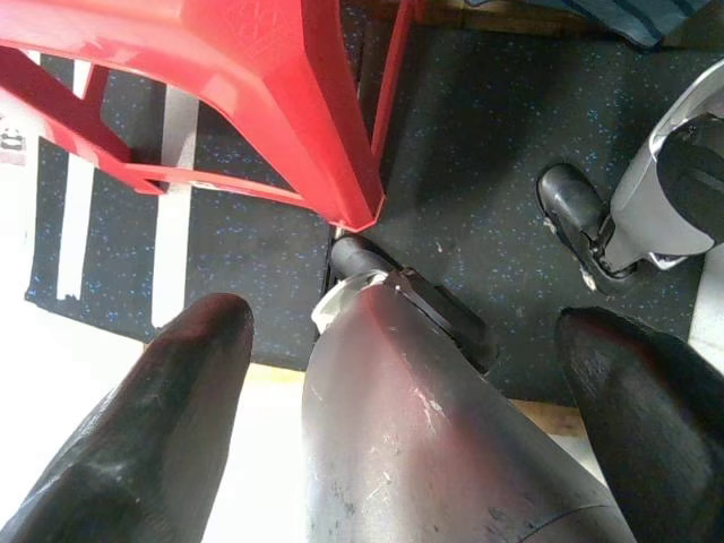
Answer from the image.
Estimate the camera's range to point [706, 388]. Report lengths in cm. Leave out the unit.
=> 6.5
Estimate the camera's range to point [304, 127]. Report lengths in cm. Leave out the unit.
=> 27.1
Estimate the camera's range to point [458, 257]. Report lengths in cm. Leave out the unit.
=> 64.5
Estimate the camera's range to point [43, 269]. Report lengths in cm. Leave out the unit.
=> 64.9
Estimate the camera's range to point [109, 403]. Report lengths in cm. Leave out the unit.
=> 6.1
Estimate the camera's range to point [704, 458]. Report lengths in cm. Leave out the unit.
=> 6.1
